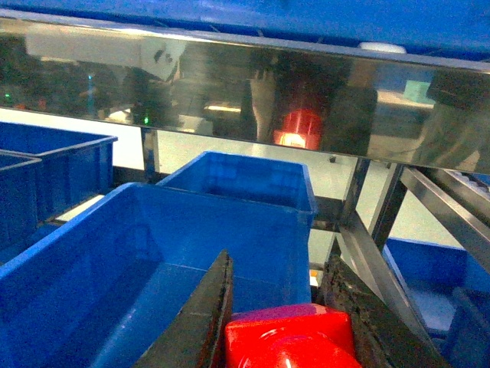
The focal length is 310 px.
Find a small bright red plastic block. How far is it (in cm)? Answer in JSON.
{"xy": [302, 335], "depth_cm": 6.9}
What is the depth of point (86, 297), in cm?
46.4
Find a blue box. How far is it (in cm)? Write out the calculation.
Pixel: (17, 170)
Endpoints: (20, 156), (20, 240)
Span in pixels = 240 − 156 = 84 px
True span ≈ 18.3 cm
Distance from the camera = focal length × true span / span in pixels = 310 × 18.3 / 84 = 67.5 cm
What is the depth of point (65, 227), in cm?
40.1
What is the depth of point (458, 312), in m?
0.633
